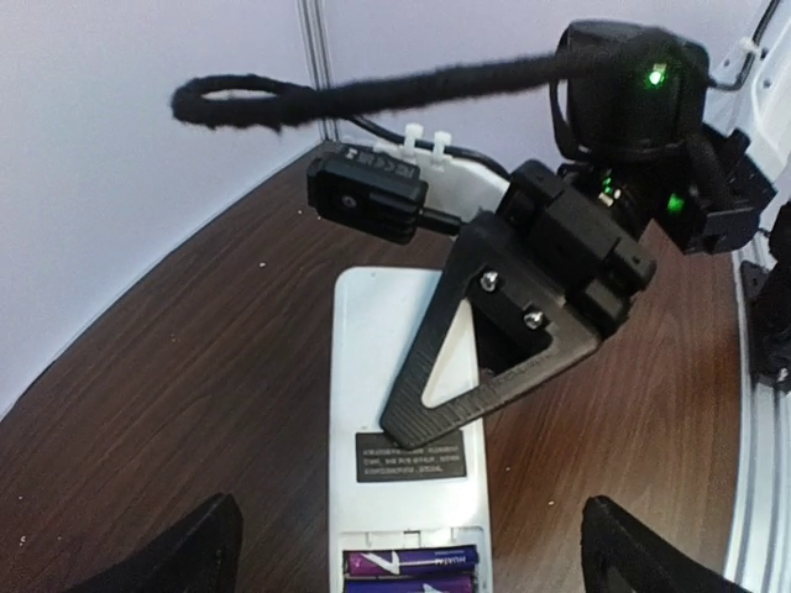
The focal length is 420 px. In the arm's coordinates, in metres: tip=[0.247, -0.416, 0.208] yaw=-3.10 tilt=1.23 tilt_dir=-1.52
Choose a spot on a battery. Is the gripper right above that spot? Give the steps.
Battery: pixel (393, 562)
Spot straight below the gripper: (416, 556)
Offset right in the image: about -0.008 m
Offset up in the image: about -0.002 m
Image right, in the arm's axes = (cos(yaw), sin(yaw)) = (cos(-3.10), sin(-3.10)) = (-0.999, -0.042)
Image up, in the arm's axes = (-sin(yaw), cos(yaw)) = (0.042, -0.999)
Move = offset right * image right + offset up * image up = -0.008 * (-0.999, -0.042) + (-0.002) * (0.042, -0.999) = (0.008, 0.002) m
Target = tip + move = (0.247, -0.416) + (0.008, 0.002) = (0.255, -0.414) m
Distance to move = sqrt(0.008^2 + 0.002^2) = 0.008 m
Lined up (within 0.02 m)? 0.008 < 0.02, so yes
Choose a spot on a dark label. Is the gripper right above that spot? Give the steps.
Dark label: pixel (383, 462)
Spot straight below the gripper: (416, 556)
Offset right in the image: about -0.011 m
Offset up in the image: about 0.029 m
Image right, in the arm's axes = (cos(yaw), sin(yaw)) = (cos(-3.10), sin(-3.10)) = (-0.999, -0.042)
Image up, in the arm's axes = (-sin(yaw), cos(yaw)) = (0.042, -0.999)
Move = offset right * image right + offset up * image up = -0.011 * (-0.999, -0.042) + 0.029 * (0.042, -0.999) = (0.012, -0.029) m
Target = tip + move = (0.247, -0.416) + (0.012, -0.029) = (0.259, -0.445) m
Distance to move = sqrt(0.012^2 + (-0.029)^2) = 0.031 m
Lined up (within 0.02 m)? 0.031 >= 0.02, so no
